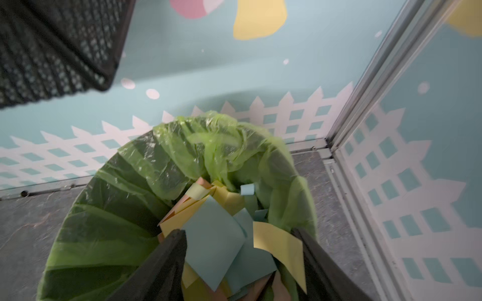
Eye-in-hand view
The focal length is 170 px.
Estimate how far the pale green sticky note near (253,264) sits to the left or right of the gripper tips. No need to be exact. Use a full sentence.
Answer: Taken left-right from the claw, the pale green sticky note near (253,264) is located 2 centimeters to the right.
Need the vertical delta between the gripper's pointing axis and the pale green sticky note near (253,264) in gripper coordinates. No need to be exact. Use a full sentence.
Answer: Seen from the wrist camera, the pale green sticky note near (253,264) sits off the gripper axis vertically, at 13 centimeters down.
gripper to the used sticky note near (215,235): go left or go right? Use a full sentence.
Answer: Measured against the claw, the used sticky note near (215,235) lies left.
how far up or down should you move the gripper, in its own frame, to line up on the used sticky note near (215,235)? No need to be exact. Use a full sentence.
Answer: In the gripper's frame, the vertical correction needed to align with the used sticky note near (215,235) is 11 centimeters down.
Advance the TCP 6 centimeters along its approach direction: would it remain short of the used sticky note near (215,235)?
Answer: Yes.
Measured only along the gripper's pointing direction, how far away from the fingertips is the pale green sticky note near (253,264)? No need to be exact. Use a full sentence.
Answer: Measured along the approach axis, the fingertips are short of the pale green sticky note near (253,264) by 7 centimeters.
